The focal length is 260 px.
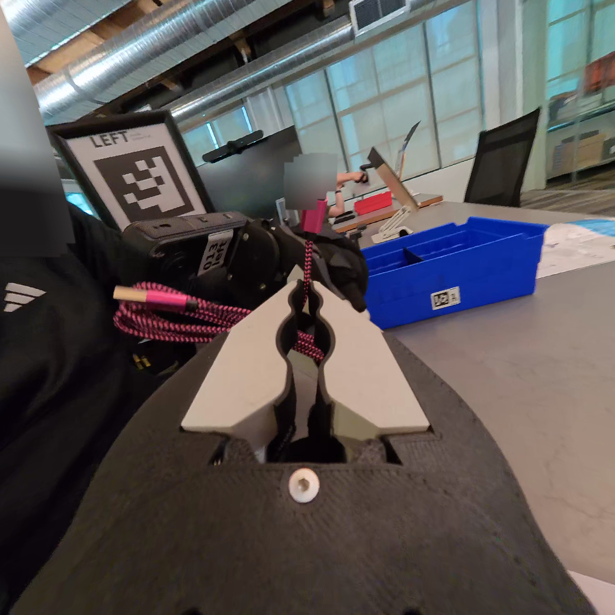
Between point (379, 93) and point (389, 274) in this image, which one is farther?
point (379, 93)

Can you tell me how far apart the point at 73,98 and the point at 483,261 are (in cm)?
434.5

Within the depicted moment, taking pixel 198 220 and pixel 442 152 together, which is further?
pixel 442 152

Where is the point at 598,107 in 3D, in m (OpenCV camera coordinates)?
(3.882, -2.667, 3.446)

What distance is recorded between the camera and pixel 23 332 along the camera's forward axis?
233 millimetres

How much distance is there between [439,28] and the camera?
3808mm

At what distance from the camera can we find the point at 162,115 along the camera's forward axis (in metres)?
0.599

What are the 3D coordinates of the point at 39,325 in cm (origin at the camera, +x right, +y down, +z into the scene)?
(-25.4, 1.7, 24.5)

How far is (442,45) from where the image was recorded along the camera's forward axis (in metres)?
3.872

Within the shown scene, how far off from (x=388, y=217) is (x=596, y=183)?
3770mm

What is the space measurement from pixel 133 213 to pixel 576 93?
579.9 centimetres

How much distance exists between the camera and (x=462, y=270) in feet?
1.252

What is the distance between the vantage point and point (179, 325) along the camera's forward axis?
14.3 cm

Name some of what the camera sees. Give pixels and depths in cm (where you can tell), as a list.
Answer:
- grey table [499, 382]: 27.3 cm
- blue bin [459, 266]: 37.8 cm
- usb-c plug [314, 218]

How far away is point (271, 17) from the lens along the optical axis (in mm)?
3251

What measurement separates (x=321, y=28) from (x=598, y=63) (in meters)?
3.682

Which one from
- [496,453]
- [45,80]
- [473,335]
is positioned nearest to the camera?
[496,453]

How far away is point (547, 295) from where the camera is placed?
1.259ft
